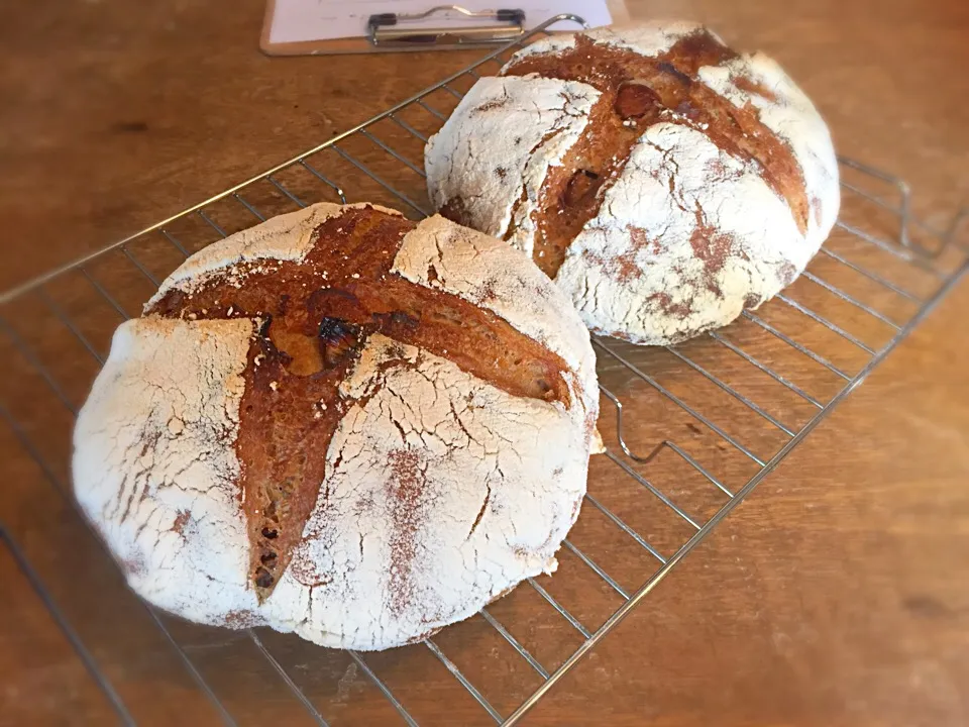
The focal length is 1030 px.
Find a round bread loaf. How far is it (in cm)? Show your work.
Position in the image: (339, 430)
Edge pixels: (77, 483), (594, 378)
Size in pixels = √((594 - 77)² + (483 - 378)²) = 528 px
Physical size ≈ 22.0 cm
Depth = focal length × physical size / size in pixels = 1030 × 22.0 / 528 = 42.9 cm
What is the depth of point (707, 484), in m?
0.52
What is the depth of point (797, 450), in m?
0.54
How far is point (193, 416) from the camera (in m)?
0.43
